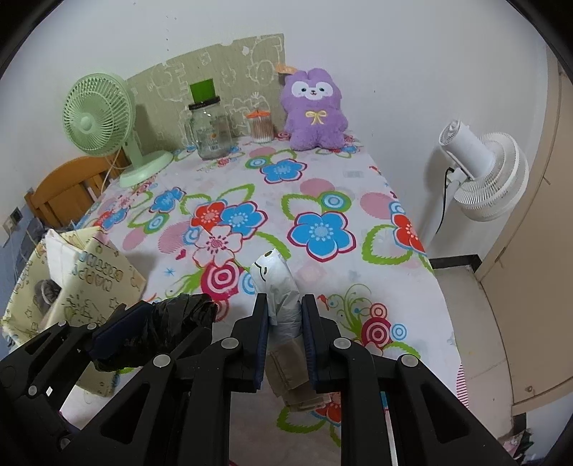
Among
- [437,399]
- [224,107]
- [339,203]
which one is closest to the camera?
[437,399]

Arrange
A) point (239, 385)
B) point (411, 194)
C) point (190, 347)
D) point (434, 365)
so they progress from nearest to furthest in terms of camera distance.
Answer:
point (239, 385) < point (190, 347) < point (434, 365) < point (411, 194)

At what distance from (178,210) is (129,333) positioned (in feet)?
0.887

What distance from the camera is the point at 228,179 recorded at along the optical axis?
384 mm

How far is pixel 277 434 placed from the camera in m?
0.124

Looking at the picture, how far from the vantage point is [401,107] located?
1.539 feet

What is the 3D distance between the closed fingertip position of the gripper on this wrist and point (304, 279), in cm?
9.6

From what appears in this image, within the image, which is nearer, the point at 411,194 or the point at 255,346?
the point at 255,346

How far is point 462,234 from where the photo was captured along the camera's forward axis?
2.739 feet

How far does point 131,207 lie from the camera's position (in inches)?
14.79

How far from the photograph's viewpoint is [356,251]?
9.50 inches

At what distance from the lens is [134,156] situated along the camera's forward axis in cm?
45.9

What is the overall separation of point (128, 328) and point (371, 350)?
186mm

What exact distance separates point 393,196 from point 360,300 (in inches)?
7.69

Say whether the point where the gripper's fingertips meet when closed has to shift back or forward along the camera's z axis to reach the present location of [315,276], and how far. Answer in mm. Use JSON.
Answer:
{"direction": "forward", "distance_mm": 95}

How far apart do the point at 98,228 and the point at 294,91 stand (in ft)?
1.481

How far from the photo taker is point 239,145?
0.507 meters

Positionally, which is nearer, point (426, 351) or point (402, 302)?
point (426, 351)

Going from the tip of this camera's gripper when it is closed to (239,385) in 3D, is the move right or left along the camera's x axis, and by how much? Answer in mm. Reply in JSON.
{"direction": "left", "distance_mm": 17}

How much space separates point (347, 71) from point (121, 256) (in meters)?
0.611

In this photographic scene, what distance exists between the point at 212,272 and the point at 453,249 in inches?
46.53

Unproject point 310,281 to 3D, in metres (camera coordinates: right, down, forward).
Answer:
(0.026, 0.037, 0.220)

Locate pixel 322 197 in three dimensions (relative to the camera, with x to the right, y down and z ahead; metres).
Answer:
(0.055, -0.070, 0.316)

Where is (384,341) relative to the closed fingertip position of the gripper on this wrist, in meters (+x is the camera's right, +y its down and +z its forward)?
(0.087, 0.048, 0.039)

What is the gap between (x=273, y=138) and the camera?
0.517 m

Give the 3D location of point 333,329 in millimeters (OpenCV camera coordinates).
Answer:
(22, 37, 91)

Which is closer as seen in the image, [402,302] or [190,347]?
[190,347]
